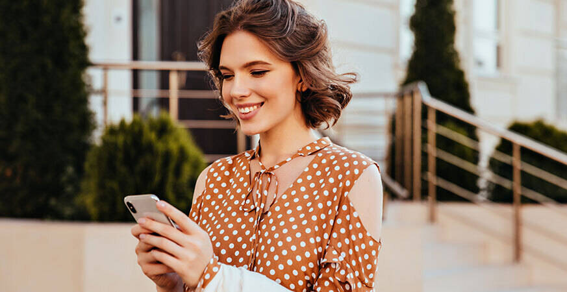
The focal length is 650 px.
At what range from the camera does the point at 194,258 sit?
1.23 m

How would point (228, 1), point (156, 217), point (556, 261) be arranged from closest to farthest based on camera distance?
point (156, 217)
point (556, 261)
point (228, 1)

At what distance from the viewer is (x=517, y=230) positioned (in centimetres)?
550

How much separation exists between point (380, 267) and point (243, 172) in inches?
111

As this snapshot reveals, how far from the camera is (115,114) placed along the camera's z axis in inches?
243

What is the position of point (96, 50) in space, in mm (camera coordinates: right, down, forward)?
(-1758, -900, 6137)

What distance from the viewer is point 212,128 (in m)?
6.77

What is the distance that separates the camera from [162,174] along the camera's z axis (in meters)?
4.24

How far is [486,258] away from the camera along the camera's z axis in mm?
5609

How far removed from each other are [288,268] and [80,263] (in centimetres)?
301

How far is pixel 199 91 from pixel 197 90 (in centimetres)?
4

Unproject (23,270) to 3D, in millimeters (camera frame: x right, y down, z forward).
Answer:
(-1708, 818, 4293)

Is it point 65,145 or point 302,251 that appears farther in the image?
point 65,145

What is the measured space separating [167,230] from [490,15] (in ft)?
31.1

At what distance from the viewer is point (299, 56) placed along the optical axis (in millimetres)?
1438

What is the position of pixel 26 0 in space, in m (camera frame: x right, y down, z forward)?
(-1.87, -1.06, 4.75)

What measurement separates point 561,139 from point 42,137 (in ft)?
15.7

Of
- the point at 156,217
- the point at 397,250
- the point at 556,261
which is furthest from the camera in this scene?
the point at 556,261

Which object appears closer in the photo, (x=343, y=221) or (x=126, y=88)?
(x=343, y=221)

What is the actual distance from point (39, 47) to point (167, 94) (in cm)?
152

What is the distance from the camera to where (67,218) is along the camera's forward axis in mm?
4559

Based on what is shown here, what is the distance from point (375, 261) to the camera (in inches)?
53.5

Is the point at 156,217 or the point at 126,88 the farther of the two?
the point at 126,88
